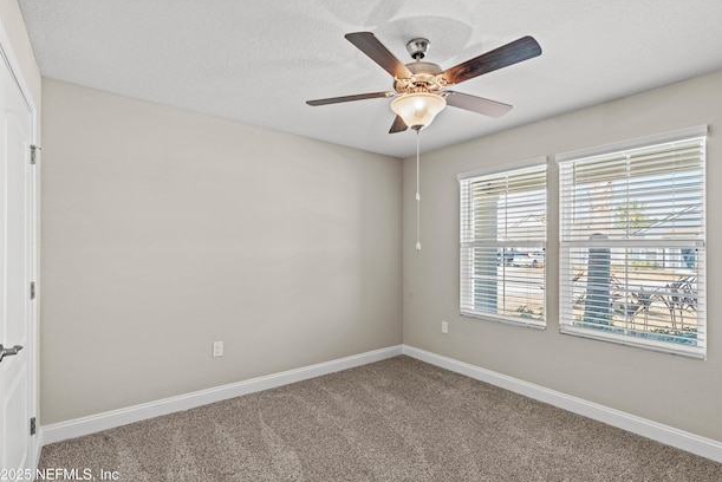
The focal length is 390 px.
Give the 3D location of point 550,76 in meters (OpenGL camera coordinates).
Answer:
(1.18, 1.03, -2.45)

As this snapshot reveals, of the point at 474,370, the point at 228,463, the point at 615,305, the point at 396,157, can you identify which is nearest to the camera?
the point at 228,463

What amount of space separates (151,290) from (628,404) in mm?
3548

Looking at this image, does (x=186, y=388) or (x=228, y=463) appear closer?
(x=228, y=463)

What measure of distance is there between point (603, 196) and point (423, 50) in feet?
5.99

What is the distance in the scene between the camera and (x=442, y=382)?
3.67m

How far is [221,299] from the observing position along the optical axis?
327 centimetres

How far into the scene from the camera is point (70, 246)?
2.62 metres

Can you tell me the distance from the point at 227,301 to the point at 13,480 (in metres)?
1.69

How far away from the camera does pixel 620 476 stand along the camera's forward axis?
219 centimetres

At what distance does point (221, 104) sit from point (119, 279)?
147 centimetres

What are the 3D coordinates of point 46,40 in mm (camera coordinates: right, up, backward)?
(-1675, 1067, -2129)

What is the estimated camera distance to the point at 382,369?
406 centimetres

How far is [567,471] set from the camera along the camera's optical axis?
224cm

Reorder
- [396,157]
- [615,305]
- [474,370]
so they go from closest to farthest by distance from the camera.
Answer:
1. [615,305]
2. [474,370]
3. [396,157]

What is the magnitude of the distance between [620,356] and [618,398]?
31 centimetres

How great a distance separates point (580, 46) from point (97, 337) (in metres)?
3.49

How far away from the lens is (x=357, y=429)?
276 cm

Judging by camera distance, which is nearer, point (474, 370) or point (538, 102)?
point (538, 102)

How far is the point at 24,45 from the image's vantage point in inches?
78.6

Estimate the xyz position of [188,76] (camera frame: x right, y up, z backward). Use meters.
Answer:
(-1.10, 1.05, -2.53)

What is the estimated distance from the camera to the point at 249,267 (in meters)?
3.43
